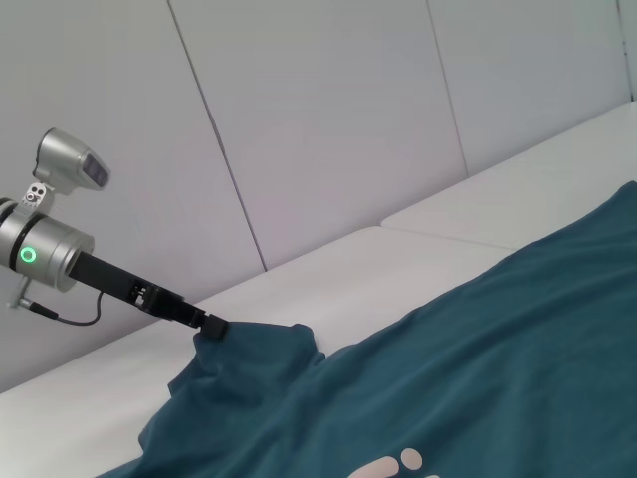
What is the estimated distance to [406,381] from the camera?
1.496 ft

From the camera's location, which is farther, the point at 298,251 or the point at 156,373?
the point at 298,251

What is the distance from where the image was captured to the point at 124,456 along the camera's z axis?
50.6 cm

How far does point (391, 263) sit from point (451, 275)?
11.1 centimetres

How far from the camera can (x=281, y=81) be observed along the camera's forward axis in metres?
0.852

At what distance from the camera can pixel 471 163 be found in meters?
1.023

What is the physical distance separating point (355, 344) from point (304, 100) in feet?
1.437

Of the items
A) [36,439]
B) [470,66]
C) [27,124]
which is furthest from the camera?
[470,66]

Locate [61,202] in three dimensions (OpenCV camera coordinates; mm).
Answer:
(-323, -48, 749)

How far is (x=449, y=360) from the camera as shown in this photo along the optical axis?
18.51 inches

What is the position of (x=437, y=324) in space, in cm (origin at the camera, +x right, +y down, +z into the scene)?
(10.0, 7.3, 53.6)

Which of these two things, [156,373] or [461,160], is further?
[461,160]

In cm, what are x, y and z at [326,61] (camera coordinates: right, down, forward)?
(0.4, -26.2, 87.8)

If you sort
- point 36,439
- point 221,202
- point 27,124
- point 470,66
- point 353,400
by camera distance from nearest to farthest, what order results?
point 353,400, point 36,439, point 27,124, point 221,202, point 470,66

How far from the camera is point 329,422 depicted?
42.8 cm

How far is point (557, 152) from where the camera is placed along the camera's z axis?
96.9cm

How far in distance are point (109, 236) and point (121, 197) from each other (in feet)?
0.172

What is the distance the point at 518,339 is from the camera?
0.473 metres

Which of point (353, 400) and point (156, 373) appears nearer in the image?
point (353, 400)

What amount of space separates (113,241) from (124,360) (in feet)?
0.534

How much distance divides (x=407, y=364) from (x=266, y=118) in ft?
1.576

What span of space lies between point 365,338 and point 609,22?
86.8cm

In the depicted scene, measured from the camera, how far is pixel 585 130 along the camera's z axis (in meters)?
1.047
